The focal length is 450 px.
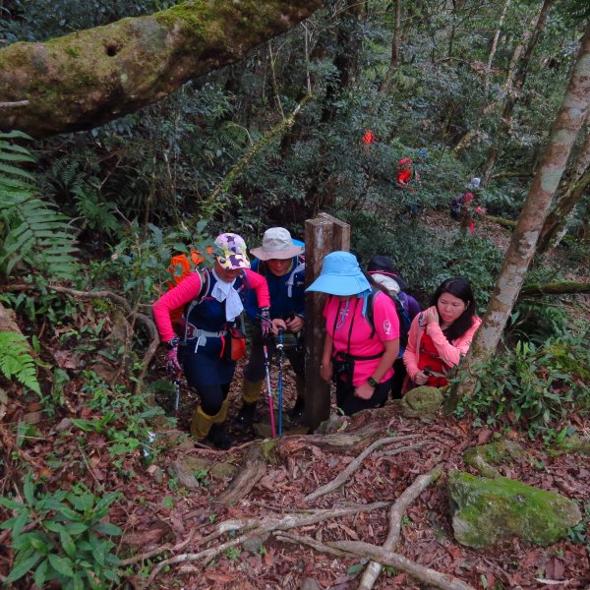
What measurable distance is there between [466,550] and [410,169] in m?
7.25

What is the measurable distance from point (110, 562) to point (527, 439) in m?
3.02

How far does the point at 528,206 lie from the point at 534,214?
8 centimetres

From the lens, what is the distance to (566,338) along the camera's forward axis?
4.23 meters

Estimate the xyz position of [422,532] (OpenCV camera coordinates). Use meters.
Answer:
(0.82, 1.53, 2.88)

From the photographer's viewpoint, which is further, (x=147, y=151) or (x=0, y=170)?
(x=147, y=151)

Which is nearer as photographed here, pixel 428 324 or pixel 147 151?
pixel 428 324

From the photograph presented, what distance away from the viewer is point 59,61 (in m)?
4.31

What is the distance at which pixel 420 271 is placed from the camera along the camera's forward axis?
923 cm

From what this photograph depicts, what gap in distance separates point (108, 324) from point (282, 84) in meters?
7.15

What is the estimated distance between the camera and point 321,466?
346 cm

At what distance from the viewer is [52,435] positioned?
3.03 meters

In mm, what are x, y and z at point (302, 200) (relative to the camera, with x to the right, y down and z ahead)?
(148, -1902, 8984)

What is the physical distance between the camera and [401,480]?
129 inches

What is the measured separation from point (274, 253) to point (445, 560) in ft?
10.4

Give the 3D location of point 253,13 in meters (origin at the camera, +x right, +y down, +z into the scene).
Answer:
(-0.49, -3.30, 5.25)

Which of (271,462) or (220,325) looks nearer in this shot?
(271,462)

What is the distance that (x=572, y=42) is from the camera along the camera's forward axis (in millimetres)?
13398

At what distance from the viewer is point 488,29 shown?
14945 mm

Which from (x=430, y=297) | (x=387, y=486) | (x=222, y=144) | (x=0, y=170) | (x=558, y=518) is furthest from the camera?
(x=430, y=297)

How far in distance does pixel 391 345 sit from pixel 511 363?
1.01 m

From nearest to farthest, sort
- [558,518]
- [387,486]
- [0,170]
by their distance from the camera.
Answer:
1. [558,518]
2. [387,486]
3. [0,170]

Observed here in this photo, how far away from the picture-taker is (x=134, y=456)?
3195 mm
